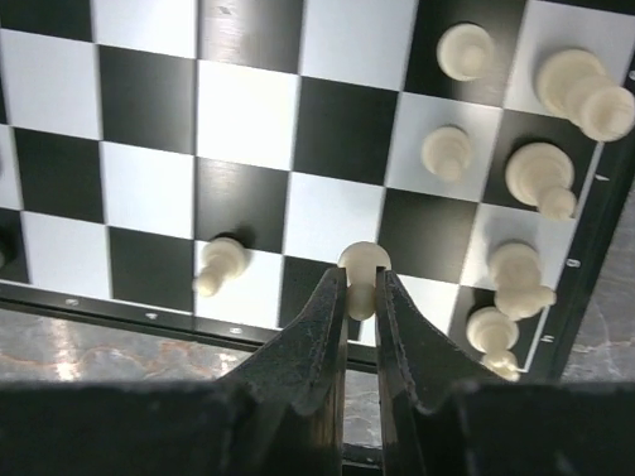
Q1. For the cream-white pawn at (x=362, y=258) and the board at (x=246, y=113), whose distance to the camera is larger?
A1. The farther one is the board.

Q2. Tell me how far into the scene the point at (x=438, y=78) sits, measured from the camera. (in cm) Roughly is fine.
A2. It's about 16 cm away.

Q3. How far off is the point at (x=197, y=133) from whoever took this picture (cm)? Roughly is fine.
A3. Close to 18 cm.

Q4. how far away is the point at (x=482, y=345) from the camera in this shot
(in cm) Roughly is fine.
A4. Somewhere near 19 cm.

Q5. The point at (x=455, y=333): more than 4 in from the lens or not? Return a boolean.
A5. true

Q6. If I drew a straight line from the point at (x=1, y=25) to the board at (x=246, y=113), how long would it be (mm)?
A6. The distance is about 80 mm.

